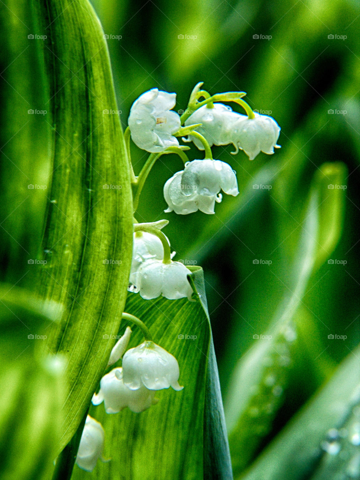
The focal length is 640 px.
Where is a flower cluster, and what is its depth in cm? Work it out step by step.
Position in the image: (128, 390)
Opposite edges: (75, 462), (159, 347)
Span in the image = sqrt((159 - 75)**2 + (462 - 347)**2) = 142 px
True span ~ 1.8 cm
Distance from the camera = focal length * true span / span in the image = 640 * 1.8 / 142 = 8.1 cm
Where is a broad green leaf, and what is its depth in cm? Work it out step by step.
Position in the image: (283, 329)
Opposite edges: (235, 473), (341, 166)
Span in the image = sqrt((341 - 235)**2 + (473 - 166)**2) = 325 px
True span ~ 5.9 cm
Distance from the camera = focal length * true span / span in the image = 640 * 5.9 / 325 = 11.6 cm
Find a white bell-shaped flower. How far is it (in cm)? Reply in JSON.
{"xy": [122, 394], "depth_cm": 8.0}
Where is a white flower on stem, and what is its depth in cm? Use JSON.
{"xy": [199, 186], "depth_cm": 8.1}
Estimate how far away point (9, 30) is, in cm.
6.4
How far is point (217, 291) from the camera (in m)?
0.148
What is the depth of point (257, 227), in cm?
14.8
